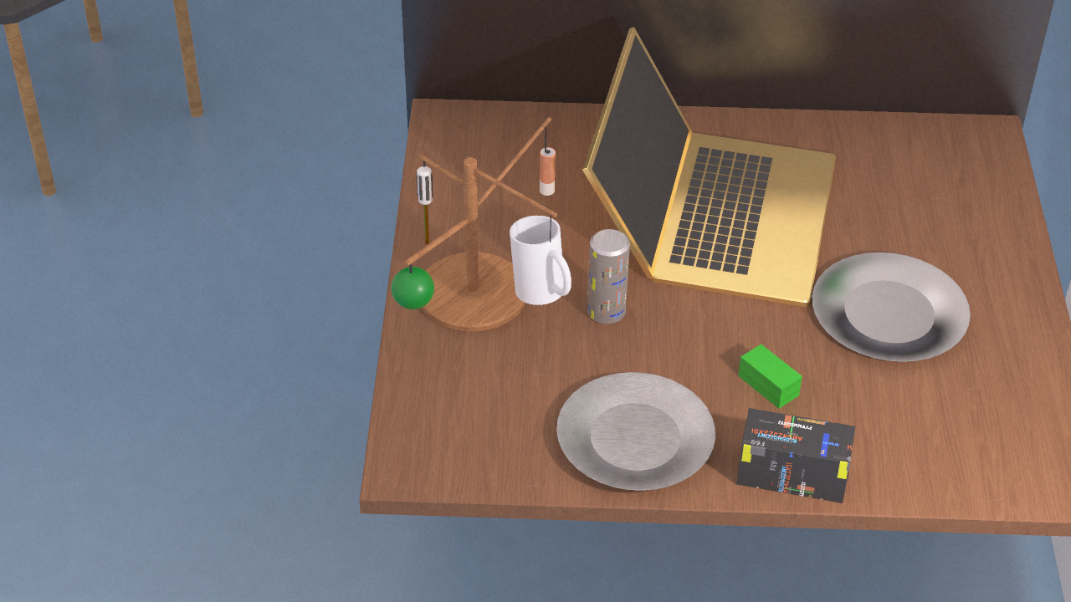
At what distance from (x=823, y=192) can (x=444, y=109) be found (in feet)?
1.972

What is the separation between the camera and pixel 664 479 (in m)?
2.293

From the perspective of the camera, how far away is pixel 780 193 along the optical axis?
106.05 inches

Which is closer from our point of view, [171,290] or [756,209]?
[756,209]

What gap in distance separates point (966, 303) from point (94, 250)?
1.885 m

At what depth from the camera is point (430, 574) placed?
10.204 feet

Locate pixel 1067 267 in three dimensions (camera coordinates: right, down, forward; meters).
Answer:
(1.067, -0.068, 3.679)

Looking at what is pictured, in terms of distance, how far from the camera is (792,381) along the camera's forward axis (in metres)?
2.385

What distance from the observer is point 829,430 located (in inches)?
89.42

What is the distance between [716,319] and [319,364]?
1.154 metres

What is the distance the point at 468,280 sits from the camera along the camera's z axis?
8.272ft

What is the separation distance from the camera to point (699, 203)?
2674 mm

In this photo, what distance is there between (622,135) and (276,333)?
1.172 metres

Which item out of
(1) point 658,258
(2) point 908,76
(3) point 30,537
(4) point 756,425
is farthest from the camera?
(3) point 30,537

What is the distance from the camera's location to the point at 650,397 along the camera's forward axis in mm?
2402

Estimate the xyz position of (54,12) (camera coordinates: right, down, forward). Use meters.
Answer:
(-1.120, -0.672, 4.274)

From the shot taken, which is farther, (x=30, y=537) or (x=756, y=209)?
(x=30, y=537)

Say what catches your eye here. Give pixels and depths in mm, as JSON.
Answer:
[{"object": "mug", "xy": [538, 261], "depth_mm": 2370}, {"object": "ball", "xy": [412, 288], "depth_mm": 2392}]
